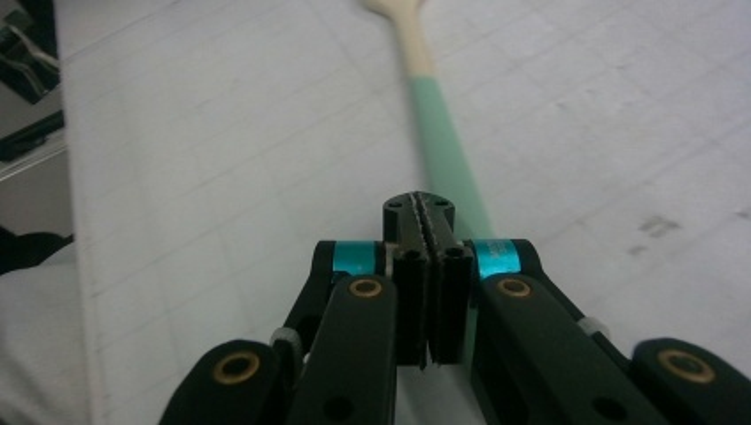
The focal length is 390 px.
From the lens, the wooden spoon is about 12 centimeters away.
